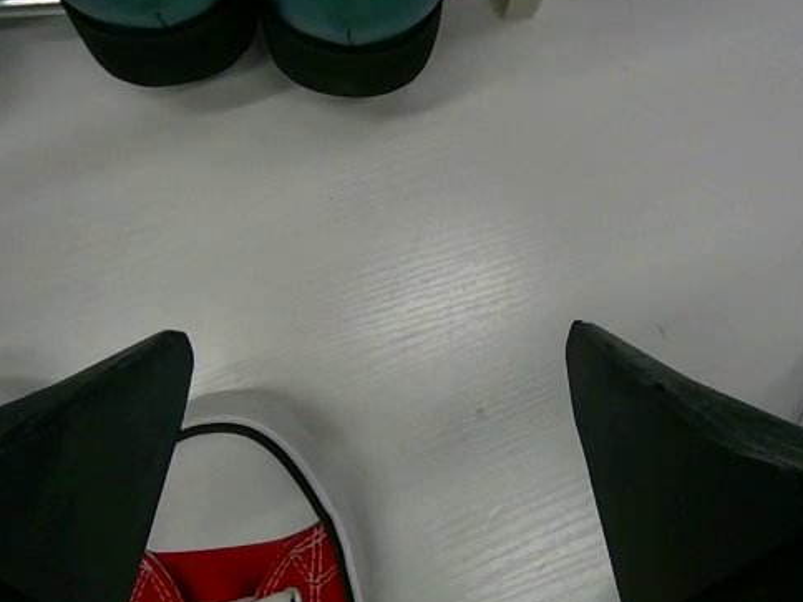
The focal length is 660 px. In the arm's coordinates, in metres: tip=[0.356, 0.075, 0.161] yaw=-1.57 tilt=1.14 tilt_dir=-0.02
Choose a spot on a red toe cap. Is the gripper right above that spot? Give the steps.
Red toe cap: at (239, 521)
Where the gripper would land: (375, 387)
Gap right in the image ≈ -0.047 m
Gap up in the image ≈ -0.048 m
Image right, in the arm's axes = (cos(yaw), sin(yaw)) = (cos(-1.57), sin(-1.57)) = (0.001, -1.000)
Image up, in the arm's axes = (-sin(yaw), cos(yaw)) = (1.000, 0.001)
Move = gap right × image right + gap up × image up = -0.047 × (0.001, -1.000) + (-0.048) × (1.000, 0.001) = (-0.048, 0.047) m
Target = tip + move = (0.356, 0.075) + (-0.048, 0.047) = (0.308, 0.122) m
Distance to move = √((-0.048)² + 0.047²) = 0.067 m
Lined up (within 0.02 m)? 0.067 ≥ 0.02, so no
